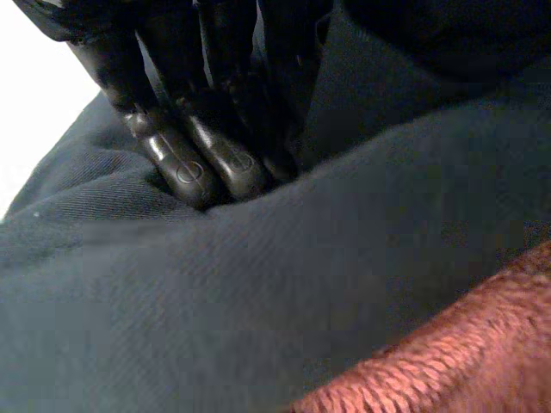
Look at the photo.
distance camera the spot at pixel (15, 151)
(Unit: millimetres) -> 415 mm
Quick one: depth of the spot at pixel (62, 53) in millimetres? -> 405 mm
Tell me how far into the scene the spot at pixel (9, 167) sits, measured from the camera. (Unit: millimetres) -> 417 mm
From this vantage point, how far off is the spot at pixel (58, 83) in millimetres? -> 411 mm
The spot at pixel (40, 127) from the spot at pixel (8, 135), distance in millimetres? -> 36 mm
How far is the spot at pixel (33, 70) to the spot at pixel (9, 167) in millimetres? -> 122 mm
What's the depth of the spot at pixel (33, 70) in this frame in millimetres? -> 400 mm
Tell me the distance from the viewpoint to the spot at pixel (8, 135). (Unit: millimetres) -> 408 mm
